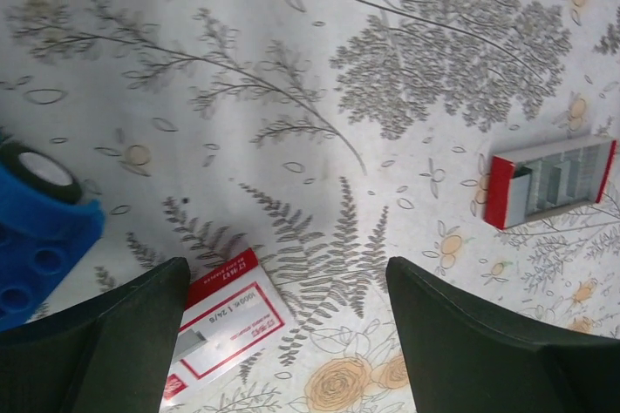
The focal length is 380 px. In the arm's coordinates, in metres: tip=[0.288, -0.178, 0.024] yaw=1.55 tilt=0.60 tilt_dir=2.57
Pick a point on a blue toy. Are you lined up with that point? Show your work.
Blue toy: at (9, 237)
Going straight down, the gripper lands at: (277, 244)
Gap right in the image ≈ -0.088 m
Gap up in the image ≈ 0.026 m
Image right, in the arm's axes = (cos(yaw), sin(yaw)) = (cos(1.55), sin(1.55)) = (0.021, 1.000)
Image up, in the arm's axes = (-sin(yaw), cos(yaw)) = (-1.000, 0.021)
Move = gap right × image right + gap up × image up = -0.088 × (0.021, 1.000) + 0.026 × (-1.000, 0.021) = (-0.028, -0.087) m
New position = tip + move = (0.288, -0.178) + (-0.028, -0.087) = (0.260, -0.265) m
Length of the move = √((-0.028)² + (-0.087)²) = 0.091 m
Lined up (within 0.02 m)? 0.091 ≥ 0.02, so no
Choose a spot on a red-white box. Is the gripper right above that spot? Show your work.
Red-white box: at (548, 180)
Going straight down, the gripper lands at: (277, 244)
Gap right in the image ≈ 0.135 m
Gap up in the image ≈ 0.021 m
Image right, in the arm's axes = (cos(yaw), sin(yaw)) = (cos(1.55), sin(1.55)) = (0.021, 1.000)
Image up, in the arm's axes = (-sin(yaw), cos(yaw)) = (-1.000, 0.021)
Move = gap right × image right + gap up × image up = 0.135 × (0.021, 1.000) + 0.021 × (-1.000, 0.021) = (-0.018, 0.135) m
New position = tip + move = (0.288, -0.178) + (-0.018, 0.135) = (0.270, -0.043) m
Length of the move = √((-0.018)² + 0.135²) = 0.136 m
Lined up (within 0.02 m)? 0.136 ≥ 0.02, so no
